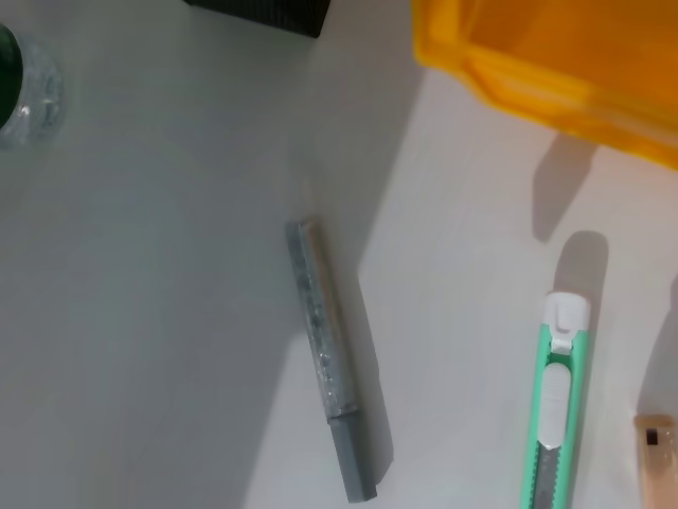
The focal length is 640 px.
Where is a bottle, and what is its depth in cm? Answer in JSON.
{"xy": [32, 80], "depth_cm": 30.3}
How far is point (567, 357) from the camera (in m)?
0.217
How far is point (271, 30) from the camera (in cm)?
28.0
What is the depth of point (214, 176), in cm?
28.7
